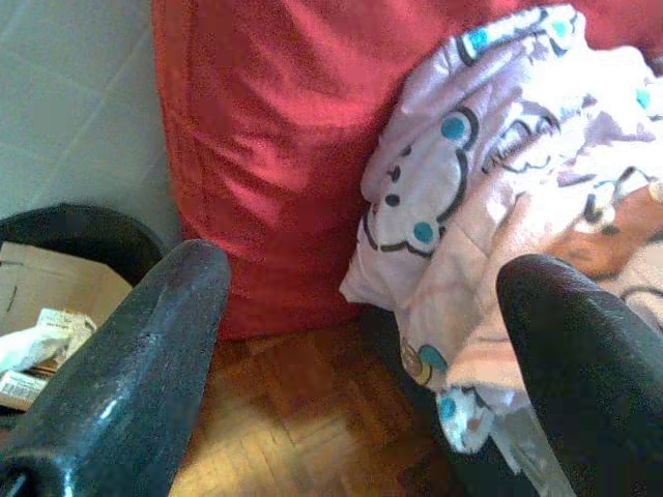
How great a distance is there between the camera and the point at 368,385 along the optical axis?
77.0 centimetres

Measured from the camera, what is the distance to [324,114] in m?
0.47

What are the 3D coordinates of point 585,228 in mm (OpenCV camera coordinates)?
(243, -19, 409)

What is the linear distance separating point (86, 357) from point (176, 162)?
482mm

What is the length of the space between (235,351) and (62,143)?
1.443 ft

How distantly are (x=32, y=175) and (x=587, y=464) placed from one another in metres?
0.64

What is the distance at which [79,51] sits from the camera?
1.486 ft

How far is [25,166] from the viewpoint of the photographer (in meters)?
0.52

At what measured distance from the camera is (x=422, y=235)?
516mm

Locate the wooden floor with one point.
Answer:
[301,415]

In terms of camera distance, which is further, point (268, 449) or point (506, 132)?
point (268, 449)

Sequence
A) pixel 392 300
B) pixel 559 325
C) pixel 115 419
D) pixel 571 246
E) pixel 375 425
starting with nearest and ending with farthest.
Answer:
1. pixel 115 419
2. pixel 559 325
3. pixel 571 246
4. pixel 392 300
5. pixel 375 425

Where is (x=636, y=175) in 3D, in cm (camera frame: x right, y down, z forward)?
(34.5, -8.3, 48.2)

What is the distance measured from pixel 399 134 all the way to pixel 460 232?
6.05 inches

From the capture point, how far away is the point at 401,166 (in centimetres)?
53.2

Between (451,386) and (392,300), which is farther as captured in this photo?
(392,300)

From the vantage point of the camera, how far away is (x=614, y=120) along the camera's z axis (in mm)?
482

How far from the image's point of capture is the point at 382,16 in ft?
1.24
